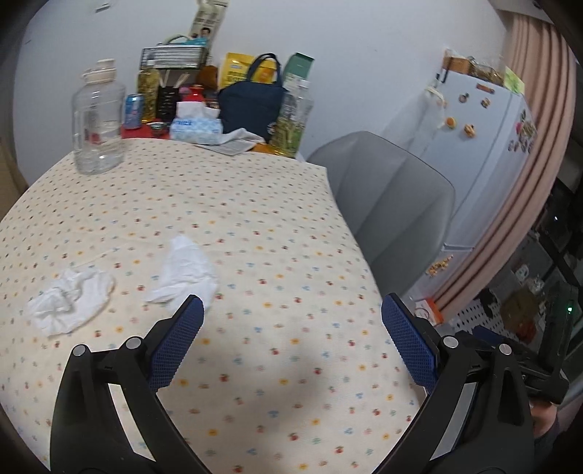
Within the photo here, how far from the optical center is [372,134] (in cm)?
64.4

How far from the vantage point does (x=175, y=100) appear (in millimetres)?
644

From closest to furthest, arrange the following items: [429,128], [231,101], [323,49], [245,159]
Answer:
[245,159], [231,101], [323,49], [429,128]

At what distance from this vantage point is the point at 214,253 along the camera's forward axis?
0.265m

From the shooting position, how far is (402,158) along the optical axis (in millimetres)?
596

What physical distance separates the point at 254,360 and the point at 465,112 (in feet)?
4.069

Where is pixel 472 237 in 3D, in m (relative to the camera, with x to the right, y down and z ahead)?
(1.008, 0.023, 0.944)

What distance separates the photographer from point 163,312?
18.5 centimetres

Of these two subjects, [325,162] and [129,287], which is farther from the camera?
[325,162]

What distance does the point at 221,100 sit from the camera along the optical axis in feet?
1.884

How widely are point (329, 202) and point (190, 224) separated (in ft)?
0.976

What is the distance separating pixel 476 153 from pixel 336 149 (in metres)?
0.702

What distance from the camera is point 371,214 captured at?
2.085 ft

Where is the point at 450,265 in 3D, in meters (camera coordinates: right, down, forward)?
(0.935, 0.189, 1.065)

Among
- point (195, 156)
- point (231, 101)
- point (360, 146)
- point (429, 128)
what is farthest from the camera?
point (429, 128)

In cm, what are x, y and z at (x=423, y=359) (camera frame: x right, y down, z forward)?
(4.9, 4.7, 6.3)

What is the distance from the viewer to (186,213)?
302mm

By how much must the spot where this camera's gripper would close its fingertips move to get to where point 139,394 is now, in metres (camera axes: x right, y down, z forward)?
(-0.042, 0.010, -0.092)

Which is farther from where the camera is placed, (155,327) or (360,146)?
(360,146)

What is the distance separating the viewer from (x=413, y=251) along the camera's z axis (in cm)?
50.2

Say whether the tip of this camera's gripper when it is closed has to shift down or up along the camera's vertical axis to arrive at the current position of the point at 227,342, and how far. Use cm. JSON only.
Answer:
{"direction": "down", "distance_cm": 6.7}

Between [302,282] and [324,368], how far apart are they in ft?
0.366

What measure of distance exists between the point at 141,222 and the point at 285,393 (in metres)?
0.275

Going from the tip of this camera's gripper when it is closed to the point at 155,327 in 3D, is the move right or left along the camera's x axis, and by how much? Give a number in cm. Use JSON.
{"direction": "left", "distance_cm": 5.6}

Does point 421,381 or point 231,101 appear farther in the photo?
point 231,101

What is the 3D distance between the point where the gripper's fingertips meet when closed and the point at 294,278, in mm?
148

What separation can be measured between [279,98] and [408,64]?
32.60 inches
